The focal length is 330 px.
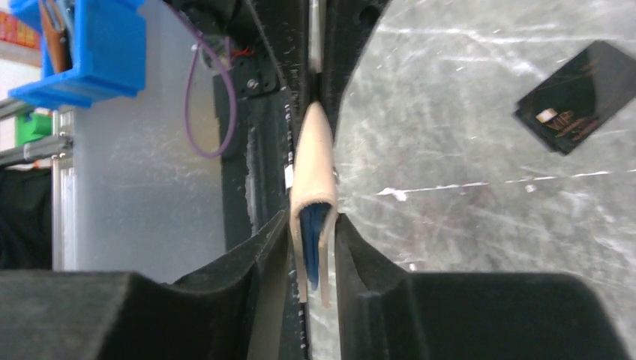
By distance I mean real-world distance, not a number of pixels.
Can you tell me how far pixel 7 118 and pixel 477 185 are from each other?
39.93 inches

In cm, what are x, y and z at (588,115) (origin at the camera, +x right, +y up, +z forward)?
(24.3, 5.8, 29.6)

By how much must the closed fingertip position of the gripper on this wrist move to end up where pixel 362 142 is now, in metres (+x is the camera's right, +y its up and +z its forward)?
(0.052, 0.062, 0.242)

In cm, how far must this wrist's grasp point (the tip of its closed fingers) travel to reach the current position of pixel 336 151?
26.3

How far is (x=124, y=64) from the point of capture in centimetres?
52.9

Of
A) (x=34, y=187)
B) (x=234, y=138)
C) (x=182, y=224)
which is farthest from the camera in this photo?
(x=34, y=187)

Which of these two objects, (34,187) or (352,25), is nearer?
(352,25)

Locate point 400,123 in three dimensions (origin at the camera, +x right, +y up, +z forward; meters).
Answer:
(0.088, 0.063, 0.373)

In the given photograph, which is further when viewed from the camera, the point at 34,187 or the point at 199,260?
the point at 34,187

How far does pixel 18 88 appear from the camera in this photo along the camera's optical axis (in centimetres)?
53.3

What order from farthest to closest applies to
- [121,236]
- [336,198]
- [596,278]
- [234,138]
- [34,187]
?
[34,187], [121,236], [234,138], [596,278], [336,198]

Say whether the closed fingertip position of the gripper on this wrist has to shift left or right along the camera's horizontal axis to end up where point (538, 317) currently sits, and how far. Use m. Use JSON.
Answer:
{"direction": "right", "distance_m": 0.026}

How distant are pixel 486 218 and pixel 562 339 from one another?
0.336 m

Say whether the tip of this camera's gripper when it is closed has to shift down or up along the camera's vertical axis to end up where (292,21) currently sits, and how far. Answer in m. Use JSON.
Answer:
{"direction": "up", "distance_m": 0.070}

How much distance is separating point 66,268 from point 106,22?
479 mm

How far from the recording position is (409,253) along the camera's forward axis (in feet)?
1.187

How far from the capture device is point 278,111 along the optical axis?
443 millimetres

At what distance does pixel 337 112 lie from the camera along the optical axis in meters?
0.141

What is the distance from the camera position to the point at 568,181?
11.92 inches

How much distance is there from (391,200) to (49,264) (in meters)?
0.783

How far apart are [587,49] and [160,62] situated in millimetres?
585

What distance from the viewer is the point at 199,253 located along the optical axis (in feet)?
1.605

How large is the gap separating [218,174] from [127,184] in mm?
214

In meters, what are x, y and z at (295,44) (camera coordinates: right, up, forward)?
(-0.010, 0.047, 0.113)

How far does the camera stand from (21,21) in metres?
0.572

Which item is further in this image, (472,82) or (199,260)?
(199,260)

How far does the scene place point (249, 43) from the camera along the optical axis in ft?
1.472
